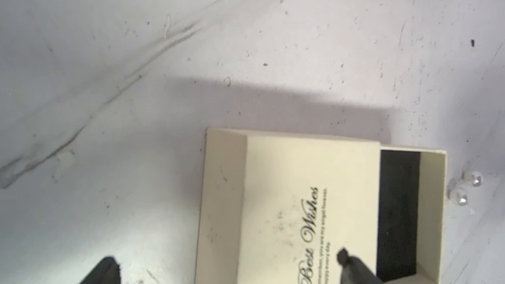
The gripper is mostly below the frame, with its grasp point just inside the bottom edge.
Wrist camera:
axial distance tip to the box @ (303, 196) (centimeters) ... 4
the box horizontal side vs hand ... right
